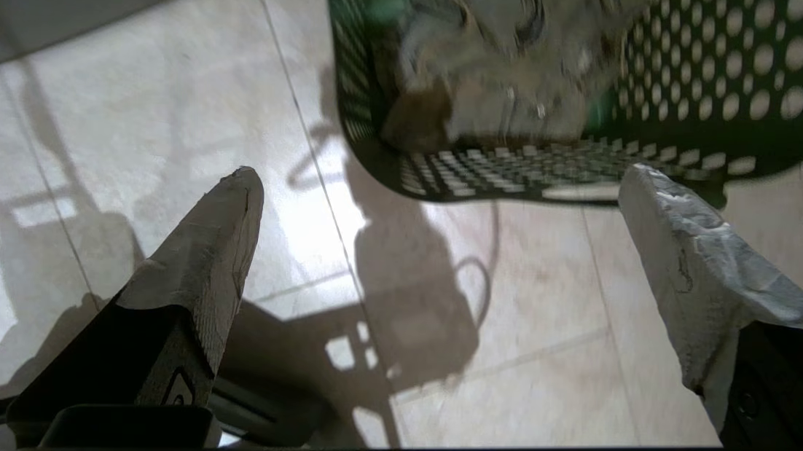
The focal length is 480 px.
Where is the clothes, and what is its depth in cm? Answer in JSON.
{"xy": [511, 43], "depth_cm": 53.1}
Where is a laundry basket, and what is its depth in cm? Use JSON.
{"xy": [738, 43], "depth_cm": 42.9}
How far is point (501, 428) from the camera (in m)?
0.672
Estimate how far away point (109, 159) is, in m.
0.599
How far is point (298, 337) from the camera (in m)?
0.642
